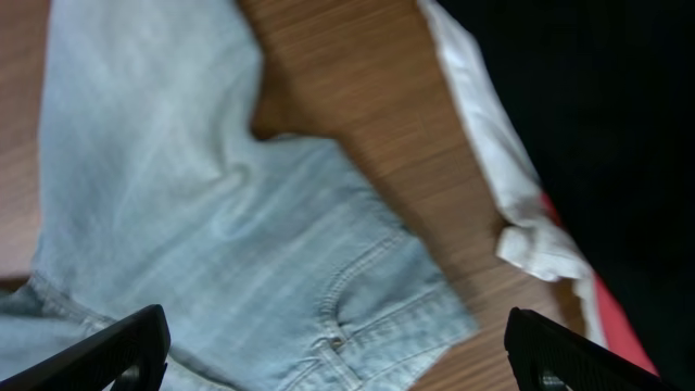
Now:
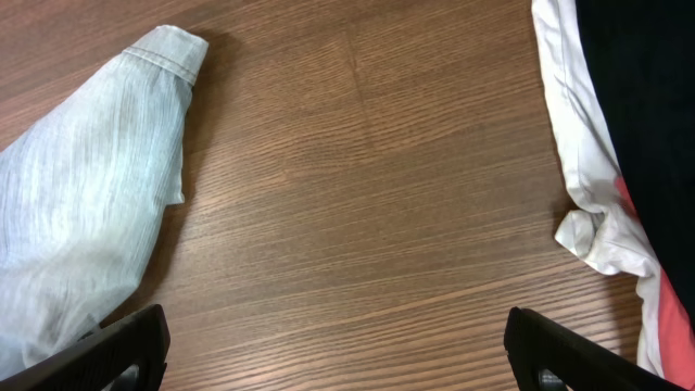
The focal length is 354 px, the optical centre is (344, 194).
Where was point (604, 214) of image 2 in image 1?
[535, 227]
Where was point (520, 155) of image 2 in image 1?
[455, 184]
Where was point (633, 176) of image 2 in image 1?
[552, 190]
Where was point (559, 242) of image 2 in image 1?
[502, 258]
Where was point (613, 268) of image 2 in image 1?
[552, 275]
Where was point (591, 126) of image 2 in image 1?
[509, 149]
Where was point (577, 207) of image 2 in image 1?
[510, 224]
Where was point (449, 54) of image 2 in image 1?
[375, 100]
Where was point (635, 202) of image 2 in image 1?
[560, 213]
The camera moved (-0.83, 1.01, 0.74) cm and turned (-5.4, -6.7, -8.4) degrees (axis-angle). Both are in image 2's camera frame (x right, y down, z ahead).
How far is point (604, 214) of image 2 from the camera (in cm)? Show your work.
Match in image 1: (535, 227)
Lens distortion: small
Without the rotation = (535, 227) rotated by (5.4, 6.7, 8.4) degrees = (585, 227)
Parallax in x = 585 − 604 = -19 px
Pixels from centre = 585 − 344 = 241 px
Depth = (focal length × move right − pixels from centre × move ahead) / parallax = (354 × (-0.83) − 241 × 0.74) / (-19) = (-293.82 − 178.34) / (-19) = -472.16 / (-19) = 24.9 cm
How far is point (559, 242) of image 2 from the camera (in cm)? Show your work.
Match in image 1: (502, 258)
Lens distortion: small
Without the rotation = (502, 258) rotated by (5.4, 6.7, 8.4) degrees = (542, 253)
Parallax in x = 542 − 559 = -17 px
Pixels from centre = 542 − 344 = 198 px
Depth = (focal length × move right − pixels from centre × move ahead) / parallax = (354 × (-0.83) − 198 × 0.74) / (-17) = (-293.82 − 146.52) / (-17) = -440.34 / (-17) = 25.9 cm
